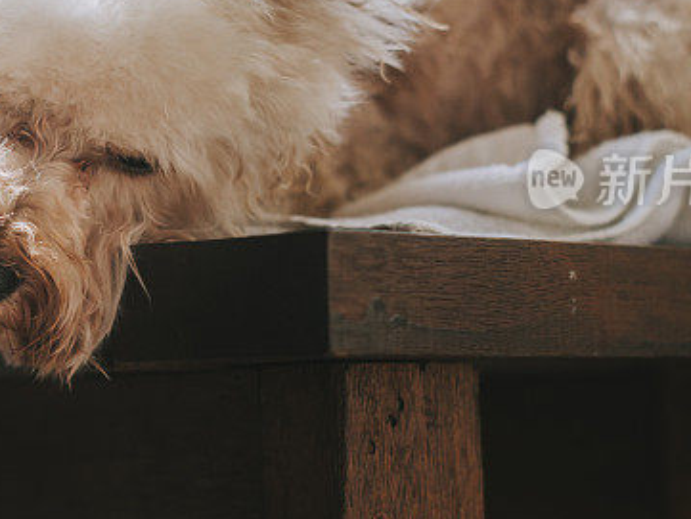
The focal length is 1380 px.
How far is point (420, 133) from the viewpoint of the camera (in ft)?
2.61

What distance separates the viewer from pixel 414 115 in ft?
2.60

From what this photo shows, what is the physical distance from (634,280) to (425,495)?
140 mm

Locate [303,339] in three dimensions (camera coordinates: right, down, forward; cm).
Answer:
(-2, 3, 49)

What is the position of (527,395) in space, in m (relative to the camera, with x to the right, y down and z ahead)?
(0.14, 0.11, 1.11)

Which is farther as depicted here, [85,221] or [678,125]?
[678,125]

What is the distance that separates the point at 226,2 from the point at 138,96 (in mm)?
60

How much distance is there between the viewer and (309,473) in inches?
21.5

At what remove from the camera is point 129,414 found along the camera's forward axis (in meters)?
0.67

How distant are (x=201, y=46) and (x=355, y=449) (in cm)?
17

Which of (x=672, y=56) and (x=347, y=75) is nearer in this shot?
(x=347, y=75)

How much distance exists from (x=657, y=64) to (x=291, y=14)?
0.76ft

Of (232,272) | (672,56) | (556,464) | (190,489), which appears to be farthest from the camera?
(556,464)

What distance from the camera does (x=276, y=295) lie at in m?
0.50

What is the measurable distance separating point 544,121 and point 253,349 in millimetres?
268

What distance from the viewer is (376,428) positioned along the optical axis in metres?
0.54

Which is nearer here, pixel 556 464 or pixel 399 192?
pixel 399 192

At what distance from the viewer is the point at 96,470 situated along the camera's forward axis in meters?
0.68

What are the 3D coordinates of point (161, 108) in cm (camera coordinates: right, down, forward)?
(-8, -6, 56)

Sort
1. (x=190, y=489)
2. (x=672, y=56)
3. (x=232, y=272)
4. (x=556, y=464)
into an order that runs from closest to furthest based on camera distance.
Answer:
(x=232, y=272), (x=190, y=489), (x=672, y=56), (x=556, y=464)

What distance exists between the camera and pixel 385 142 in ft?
2.57

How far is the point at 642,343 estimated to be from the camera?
622 mm

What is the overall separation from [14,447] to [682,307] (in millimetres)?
345
